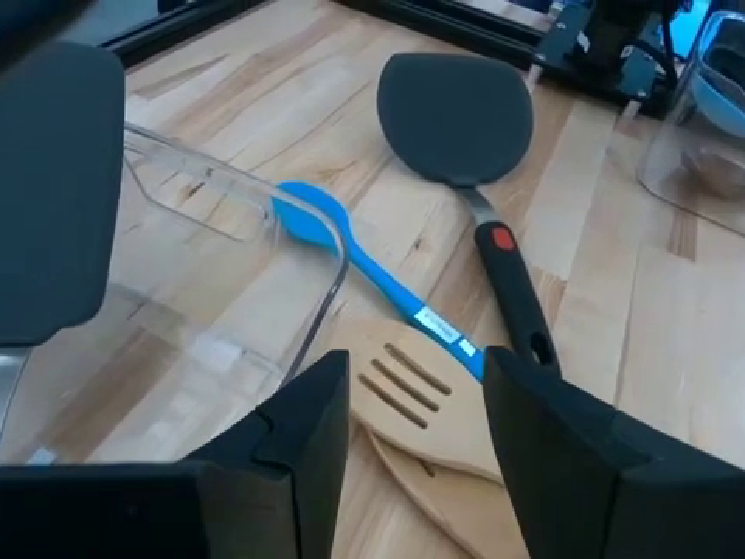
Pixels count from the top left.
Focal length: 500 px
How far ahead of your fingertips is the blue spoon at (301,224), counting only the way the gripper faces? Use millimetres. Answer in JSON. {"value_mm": 220}
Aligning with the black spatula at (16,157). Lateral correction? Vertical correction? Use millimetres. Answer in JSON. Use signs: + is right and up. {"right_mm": -153, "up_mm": 35}
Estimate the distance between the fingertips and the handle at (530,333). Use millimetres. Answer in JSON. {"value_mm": 194}
